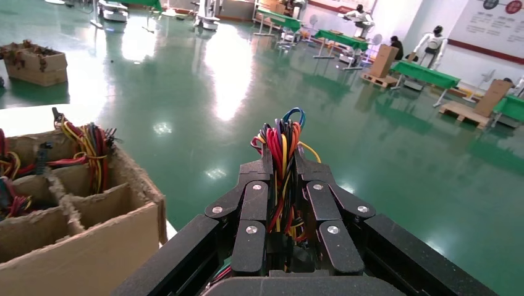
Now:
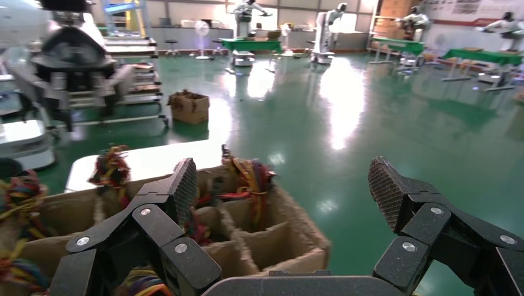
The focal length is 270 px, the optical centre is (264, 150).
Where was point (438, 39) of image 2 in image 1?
[312, 19]
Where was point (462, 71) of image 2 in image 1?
[329, 51]
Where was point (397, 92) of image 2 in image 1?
[278, 65]
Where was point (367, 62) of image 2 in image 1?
[252, 33]
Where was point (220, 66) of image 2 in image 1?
[83, 17]
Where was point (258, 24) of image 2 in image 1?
out of view
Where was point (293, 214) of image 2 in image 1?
[133, 175]
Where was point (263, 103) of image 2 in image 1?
[141, 66]
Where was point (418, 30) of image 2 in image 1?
[296, 8]
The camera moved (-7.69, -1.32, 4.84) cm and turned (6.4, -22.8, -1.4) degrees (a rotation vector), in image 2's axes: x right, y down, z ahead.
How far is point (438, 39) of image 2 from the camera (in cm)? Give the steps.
In image 1: (312, 19)
Lens distortion: small
Without the rotation = (312, 19) rotated by (-6.4, 22.8, 1.4) degrees = (436, 39)
Shift in x = 436 - 438 = -2 px, too small to triangulate
Depth by eye ≈ 768.3 cm
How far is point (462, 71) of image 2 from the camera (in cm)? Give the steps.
In image 1: (329, 51)
Lens distortion: small
Without the rotation = (329, 51) rotated by (-6.4, 22.8, 1.4) degrees = (460, 71)
Shift in x = 460 - 462 = -2 px, too small to triangulate
Depth by eye ≈ 679.7 cm
